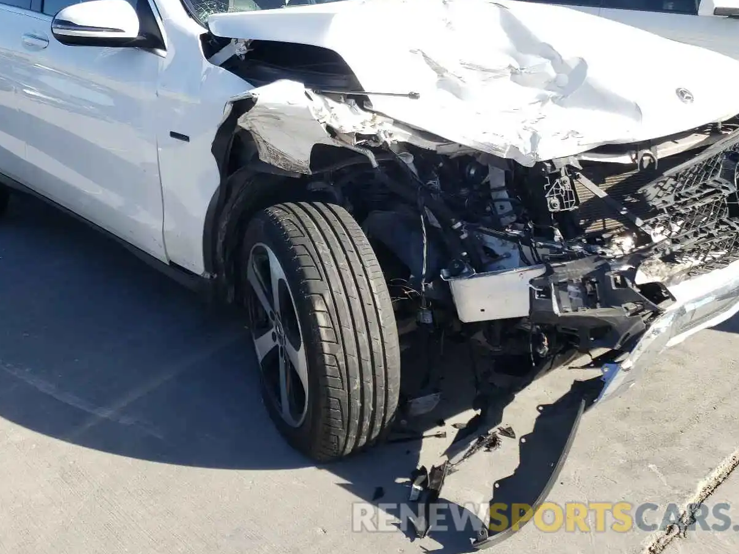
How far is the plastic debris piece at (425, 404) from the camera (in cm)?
273.6
